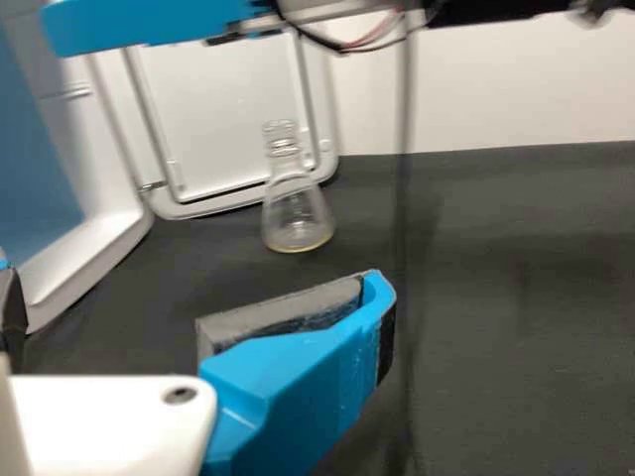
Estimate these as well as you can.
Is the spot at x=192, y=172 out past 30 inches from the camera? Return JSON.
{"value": false}
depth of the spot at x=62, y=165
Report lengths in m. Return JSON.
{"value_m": 0.555}
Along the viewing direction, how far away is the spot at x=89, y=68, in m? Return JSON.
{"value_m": 0.511}
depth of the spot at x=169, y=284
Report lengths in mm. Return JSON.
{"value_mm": 460}
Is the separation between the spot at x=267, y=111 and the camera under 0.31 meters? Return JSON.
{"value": false}
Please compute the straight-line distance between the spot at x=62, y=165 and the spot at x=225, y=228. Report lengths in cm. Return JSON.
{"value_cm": 21.4}
